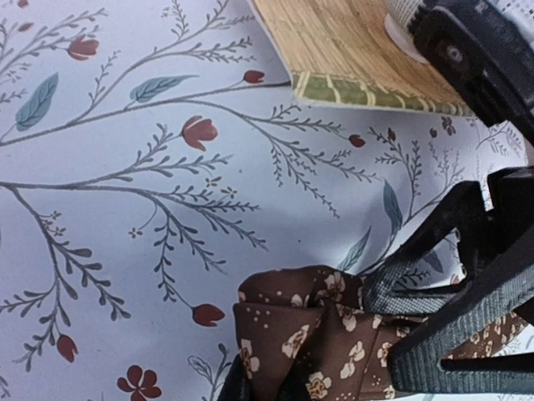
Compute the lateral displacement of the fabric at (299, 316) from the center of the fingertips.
right 1cm
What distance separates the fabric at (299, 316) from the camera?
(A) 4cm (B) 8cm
B
